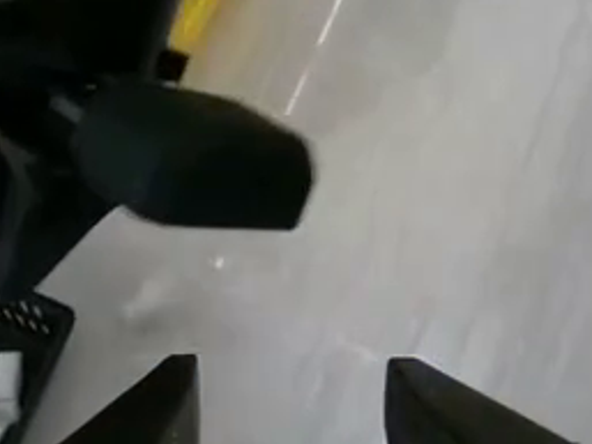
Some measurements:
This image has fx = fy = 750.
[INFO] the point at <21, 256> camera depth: 25.2 cm
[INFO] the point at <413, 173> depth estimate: 41.2 cm
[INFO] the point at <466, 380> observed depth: 38.0 cm
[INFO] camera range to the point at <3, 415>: 33.9 cm
